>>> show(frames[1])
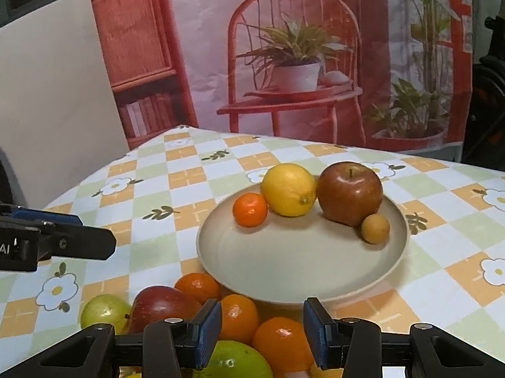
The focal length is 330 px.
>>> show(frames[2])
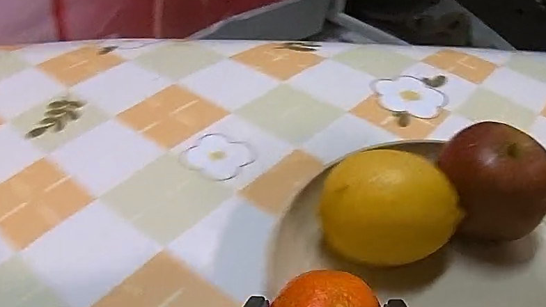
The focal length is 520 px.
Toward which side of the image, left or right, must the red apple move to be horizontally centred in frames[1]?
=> left
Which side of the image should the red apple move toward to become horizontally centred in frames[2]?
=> left
